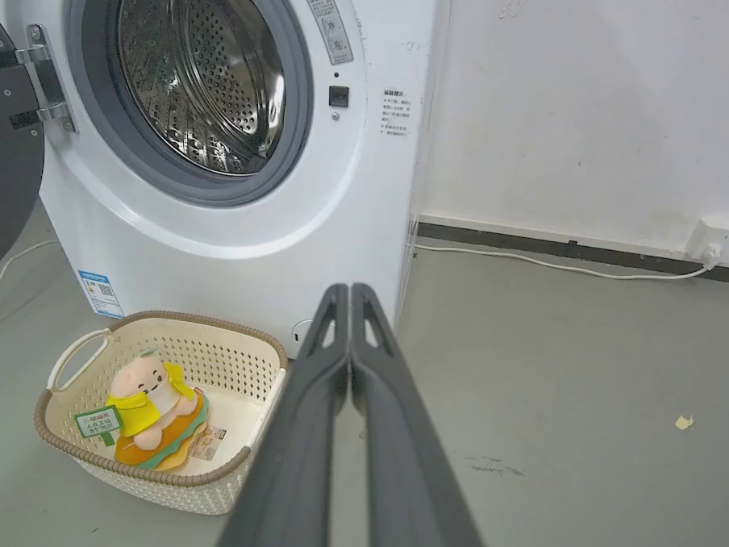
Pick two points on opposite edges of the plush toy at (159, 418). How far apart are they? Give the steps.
Actual size ≈ 13.4 cm
Endpoints: (109, 389), (191, 437)
Apparent size = √((191 - 109)² + (437 - 389)²) = 95 px
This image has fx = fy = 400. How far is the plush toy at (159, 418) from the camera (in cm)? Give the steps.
Distance from the camera = focal length × actual size / apparent size = 400 × 13.4 / 95 = 56.4 cm
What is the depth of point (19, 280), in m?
0.951
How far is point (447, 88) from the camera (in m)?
0.869
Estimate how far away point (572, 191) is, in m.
0.926
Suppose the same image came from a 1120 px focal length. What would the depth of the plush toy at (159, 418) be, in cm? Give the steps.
Distance from the camera = focal length × actual size / apparent size = 1120 × 13.4 / 95 = 158.0 cm
